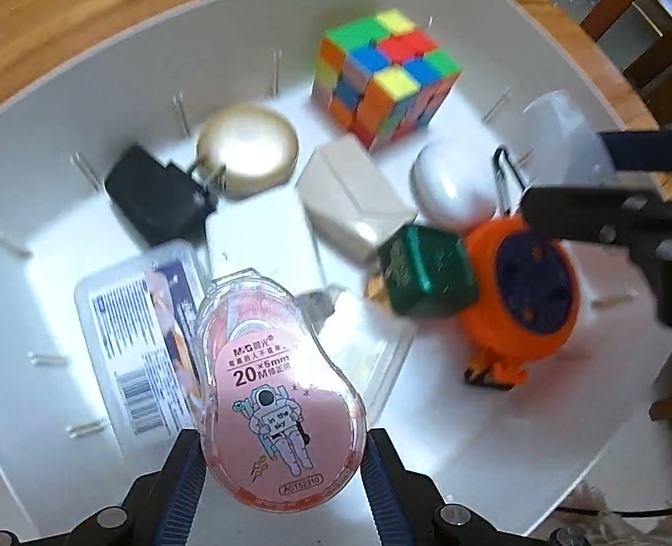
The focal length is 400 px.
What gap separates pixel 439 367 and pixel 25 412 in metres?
0.190

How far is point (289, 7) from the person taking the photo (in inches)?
6.58

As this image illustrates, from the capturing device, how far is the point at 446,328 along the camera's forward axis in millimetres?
205

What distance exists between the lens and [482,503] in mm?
135

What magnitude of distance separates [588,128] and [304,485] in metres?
0.176

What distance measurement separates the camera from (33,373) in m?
0.127

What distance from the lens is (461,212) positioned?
0.206 meters

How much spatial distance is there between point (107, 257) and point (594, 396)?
0.817 feet

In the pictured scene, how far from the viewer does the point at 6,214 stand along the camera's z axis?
14.5cm

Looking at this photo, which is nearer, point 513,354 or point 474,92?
point 513,354

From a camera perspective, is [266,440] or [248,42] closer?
[266,440]

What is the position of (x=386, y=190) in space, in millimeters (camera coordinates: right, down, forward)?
(25, -40, 192)

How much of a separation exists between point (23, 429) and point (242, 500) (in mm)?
84

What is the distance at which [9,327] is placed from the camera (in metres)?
0.126

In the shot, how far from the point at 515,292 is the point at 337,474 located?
130 millimetres

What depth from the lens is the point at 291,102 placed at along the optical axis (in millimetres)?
224

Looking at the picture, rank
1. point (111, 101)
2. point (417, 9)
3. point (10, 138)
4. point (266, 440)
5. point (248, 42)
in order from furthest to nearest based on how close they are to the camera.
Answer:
point (417, 9) > point (248, 42) > point (111, 101) > point (10, 138) > point (266, 440)

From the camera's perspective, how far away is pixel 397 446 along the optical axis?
0.183 meters

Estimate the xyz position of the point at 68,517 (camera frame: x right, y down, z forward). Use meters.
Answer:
(-0.087, 0.078, 0.092)

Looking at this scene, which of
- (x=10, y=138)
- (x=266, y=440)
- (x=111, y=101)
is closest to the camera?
(x=266, y=440)

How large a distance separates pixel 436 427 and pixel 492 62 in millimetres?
220

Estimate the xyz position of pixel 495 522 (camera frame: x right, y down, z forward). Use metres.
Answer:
(0.062, 0.087, 0.118)

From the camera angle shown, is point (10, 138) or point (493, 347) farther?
point (493, 347)
